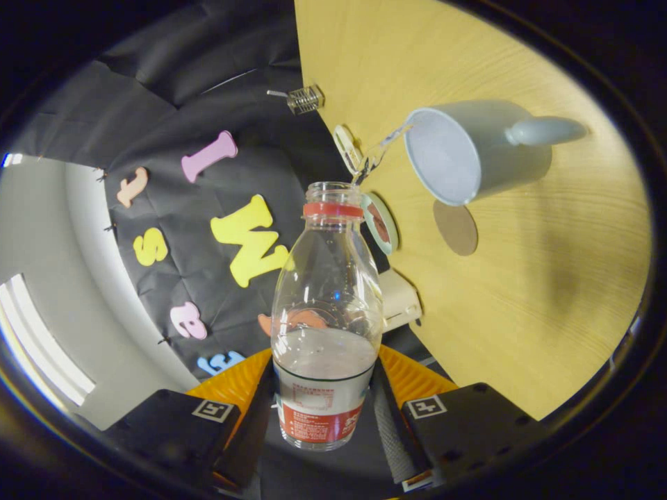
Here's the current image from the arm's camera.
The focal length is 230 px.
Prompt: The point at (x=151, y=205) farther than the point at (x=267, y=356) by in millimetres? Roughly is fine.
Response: 744 millimeters

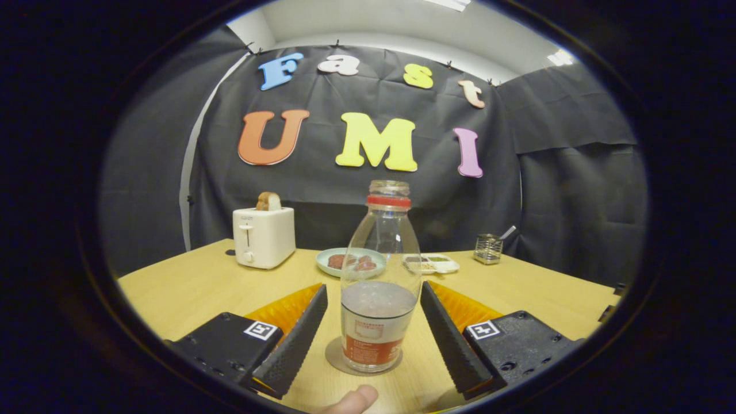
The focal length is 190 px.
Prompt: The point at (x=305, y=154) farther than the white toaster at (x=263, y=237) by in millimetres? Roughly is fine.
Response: 291 millimeters

